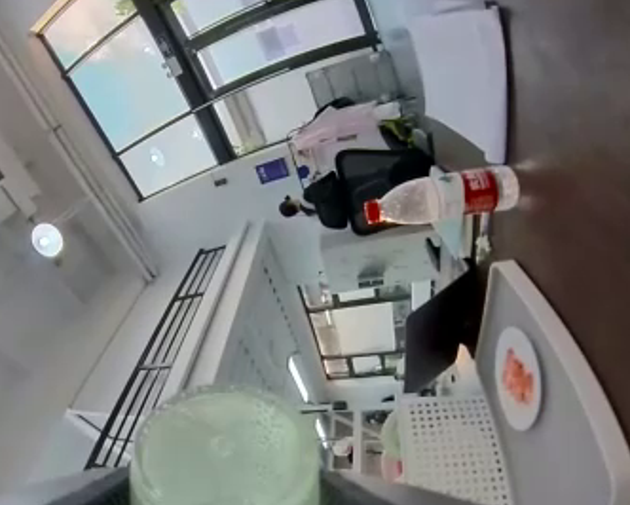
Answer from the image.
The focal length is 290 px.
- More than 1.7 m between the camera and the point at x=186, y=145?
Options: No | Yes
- Yes
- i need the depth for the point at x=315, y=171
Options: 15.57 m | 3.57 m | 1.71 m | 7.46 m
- 3.57 m
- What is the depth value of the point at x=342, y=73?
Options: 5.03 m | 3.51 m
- 3.51 m
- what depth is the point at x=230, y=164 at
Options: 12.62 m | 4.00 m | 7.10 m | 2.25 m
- 4.00 m
